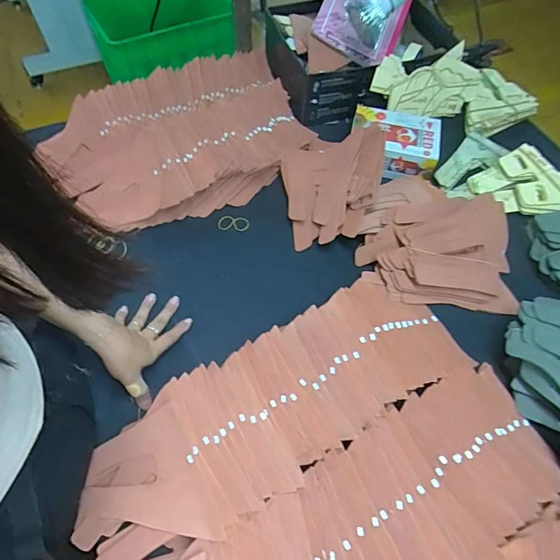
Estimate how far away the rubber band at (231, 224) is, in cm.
68.6
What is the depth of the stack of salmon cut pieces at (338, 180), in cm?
68.3
